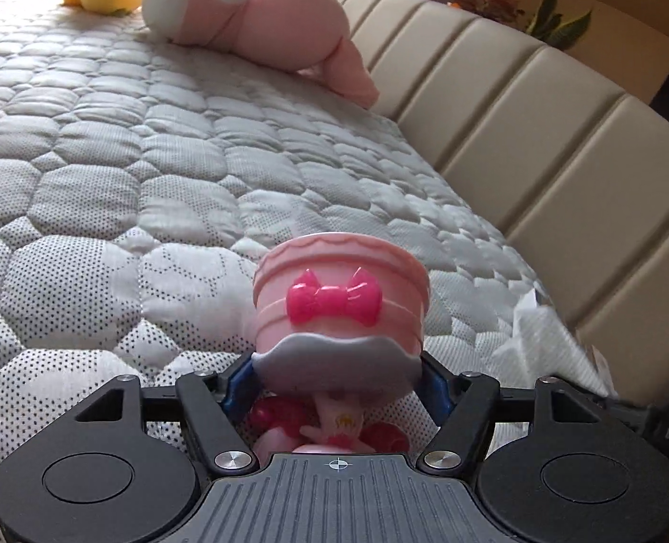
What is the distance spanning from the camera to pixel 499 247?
42.0 centimetres

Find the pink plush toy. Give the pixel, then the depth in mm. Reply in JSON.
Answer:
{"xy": [260, 9], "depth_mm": 457}

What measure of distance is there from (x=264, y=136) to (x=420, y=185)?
0.222 metres

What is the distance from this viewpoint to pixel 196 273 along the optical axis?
16.7 cm

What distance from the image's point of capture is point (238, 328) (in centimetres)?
16.1

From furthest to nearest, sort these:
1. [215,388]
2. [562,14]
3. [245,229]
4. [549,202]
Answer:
1. [562,14]
2. [549,202]
3. [245,229]
4. [215,388]

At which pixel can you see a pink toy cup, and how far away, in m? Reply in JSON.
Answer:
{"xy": [341, 297], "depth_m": 0.105}

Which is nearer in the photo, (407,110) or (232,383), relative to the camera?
(232,383)

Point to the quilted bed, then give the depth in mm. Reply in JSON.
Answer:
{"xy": [146, 171], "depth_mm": 202}

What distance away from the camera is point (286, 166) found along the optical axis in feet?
0.969

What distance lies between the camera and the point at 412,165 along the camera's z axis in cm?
49.5

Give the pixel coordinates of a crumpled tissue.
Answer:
[546, 342]

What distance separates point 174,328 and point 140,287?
0.027 meters

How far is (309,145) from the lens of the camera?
35.2cm

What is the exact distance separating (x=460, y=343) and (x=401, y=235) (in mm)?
118

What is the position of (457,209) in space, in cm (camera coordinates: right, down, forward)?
(16.2, -8.1, 44.3)

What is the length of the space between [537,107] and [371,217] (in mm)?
384

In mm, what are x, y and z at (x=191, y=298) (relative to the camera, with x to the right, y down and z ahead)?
(-66, 13, 154)

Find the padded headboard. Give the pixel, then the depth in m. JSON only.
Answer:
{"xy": [550, 123], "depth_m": 0.433}

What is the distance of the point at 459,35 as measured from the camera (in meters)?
0.569

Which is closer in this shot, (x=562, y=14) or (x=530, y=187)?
(x=530, y=187)

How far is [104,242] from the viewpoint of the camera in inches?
5.83
